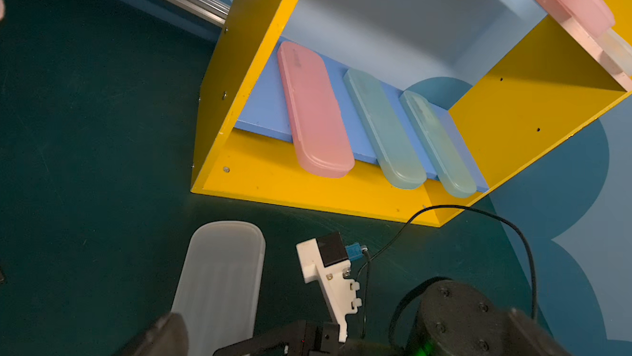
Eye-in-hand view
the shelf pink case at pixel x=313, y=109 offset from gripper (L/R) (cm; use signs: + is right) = -4
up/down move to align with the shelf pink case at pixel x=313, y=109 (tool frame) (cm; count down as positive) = 6
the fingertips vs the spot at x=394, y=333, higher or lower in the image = higher
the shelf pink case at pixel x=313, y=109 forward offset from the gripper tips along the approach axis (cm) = 30
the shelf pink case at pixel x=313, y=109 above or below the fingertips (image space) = above
